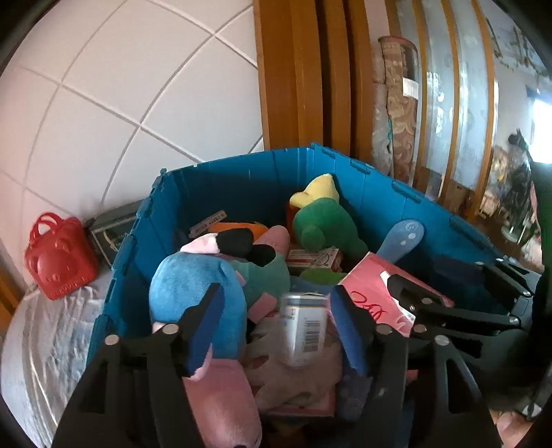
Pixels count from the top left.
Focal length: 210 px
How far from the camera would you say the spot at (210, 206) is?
approx. 20.5 in
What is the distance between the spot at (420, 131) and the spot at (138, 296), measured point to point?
approx. 53.2 in
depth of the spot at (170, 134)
approx. 23.8 in
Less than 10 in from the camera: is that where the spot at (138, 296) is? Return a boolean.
true
